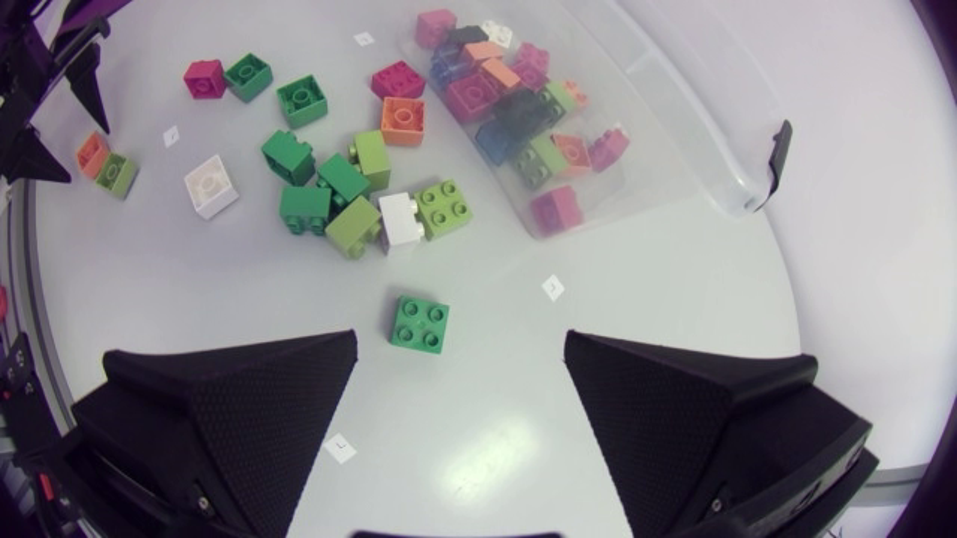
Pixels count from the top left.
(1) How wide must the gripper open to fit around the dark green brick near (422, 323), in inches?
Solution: I'd say 1.2in.
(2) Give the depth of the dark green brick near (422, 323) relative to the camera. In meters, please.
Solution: Estimated at 0.205m.
